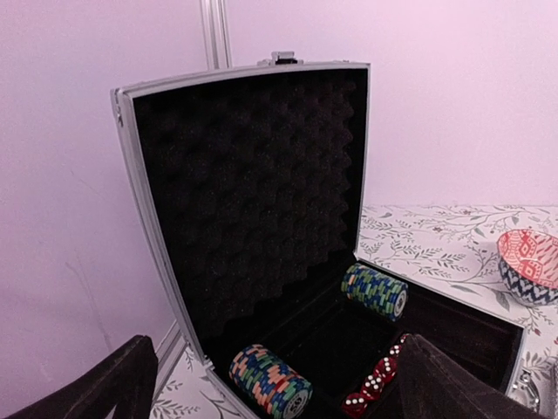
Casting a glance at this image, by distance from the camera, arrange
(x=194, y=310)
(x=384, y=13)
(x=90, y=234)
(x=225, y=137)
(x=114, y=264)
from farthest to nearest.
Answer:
(x=384, y=13) → (x=114, y=264) → (x=90, y=234) → (x=194, y=310) → (x=225, y=137)

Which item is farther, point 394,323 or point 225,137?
point 394,323

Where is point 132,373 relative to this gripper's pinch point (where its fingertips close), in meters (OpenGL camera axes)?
(-0.046, -0.001, 0.018)

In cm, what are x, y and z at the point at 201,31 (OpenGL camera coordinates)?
(-12.0, 27.7, -41.0)

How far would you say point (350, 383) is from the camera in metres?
0.201

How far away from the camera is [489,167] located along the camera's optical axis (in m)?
0.433

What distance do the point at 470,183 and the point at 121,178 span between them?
0.537 m

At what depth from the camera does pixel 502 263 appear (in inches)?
9.69

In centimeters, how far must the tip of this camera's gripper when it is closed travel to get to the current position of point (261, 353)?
13.4

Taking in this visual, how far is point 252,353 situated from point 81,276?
6.48 inches

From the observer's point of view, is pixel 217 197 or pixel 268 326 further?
pixel 268 326

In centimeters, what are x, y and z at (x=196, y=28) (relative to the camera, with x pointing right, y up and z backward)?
(-12.4, 27.3, -39.2)

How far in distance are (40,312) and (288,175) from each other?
22.9cm

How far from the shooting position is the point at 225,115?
16.6cm

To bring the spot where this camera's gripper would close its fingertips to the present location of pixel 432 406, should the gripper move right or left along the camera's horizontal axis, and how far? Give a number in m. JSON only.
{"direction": "right", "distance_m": 0.047}

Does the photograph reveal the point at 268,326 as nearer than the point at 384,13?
Yes

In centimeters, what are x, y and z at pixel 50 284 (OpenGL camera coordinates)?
(-18.4, -6.4, -18.7)

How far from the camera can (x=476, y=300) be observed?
0.886ft

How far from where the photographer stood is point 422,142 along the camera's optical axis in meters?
0.450

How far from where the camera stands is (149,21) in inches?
11.30

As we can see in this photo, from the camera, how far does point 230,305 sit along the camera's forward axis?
22.9cm

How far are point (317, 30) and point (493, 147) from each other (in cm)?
36.0

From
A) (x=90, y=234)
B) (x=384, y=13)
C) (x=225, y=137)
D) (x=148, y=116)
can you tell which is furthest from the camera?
(x=384, y=13)

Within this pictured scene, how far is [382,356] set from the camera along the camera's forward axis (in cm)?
21.7

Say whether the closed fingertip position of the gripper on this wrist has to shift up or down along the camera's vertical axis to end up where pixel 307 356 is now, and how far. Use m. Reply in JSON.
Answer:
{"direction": "down", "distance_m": 0.079}

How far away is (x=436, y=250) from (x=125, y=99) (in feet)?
1.311

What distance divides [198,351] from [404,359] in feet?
0.537
